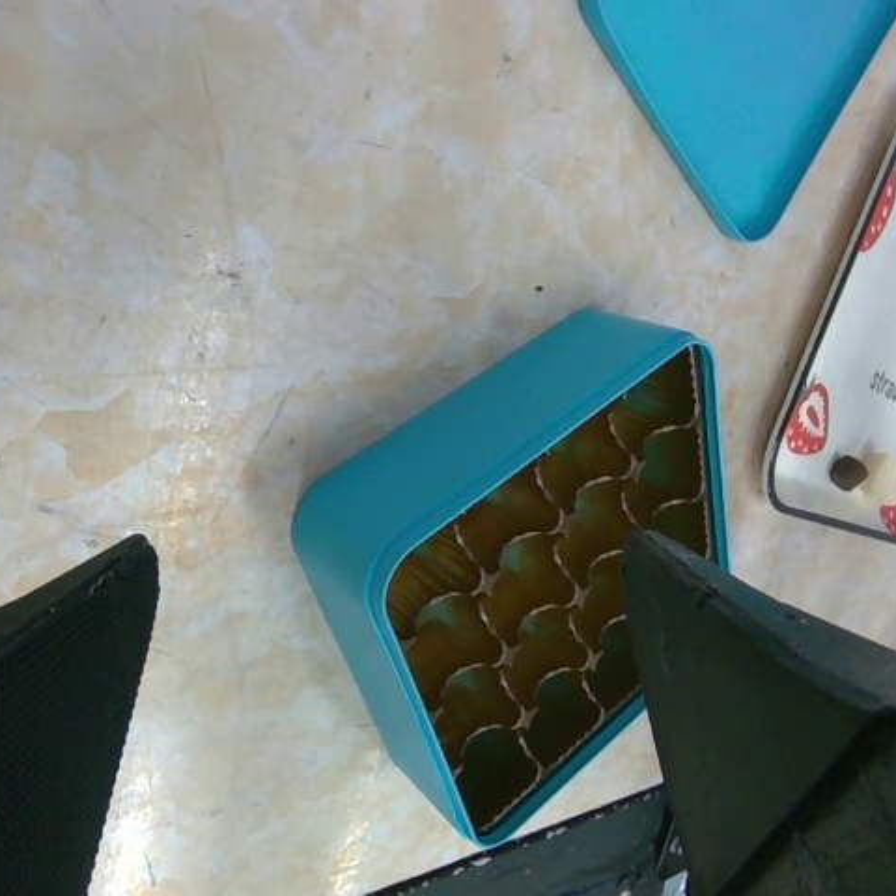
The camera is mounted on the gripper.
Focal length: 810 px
The gap between the jaw tips and the teal lid seen at column 743, row 92 is about 0.343 metres.
The approach-axis offset between the TCP and the box seen at column 465, row 448 is 0.110 metres.
To reach the box seen at column 465, row 448, the hand has to go right.
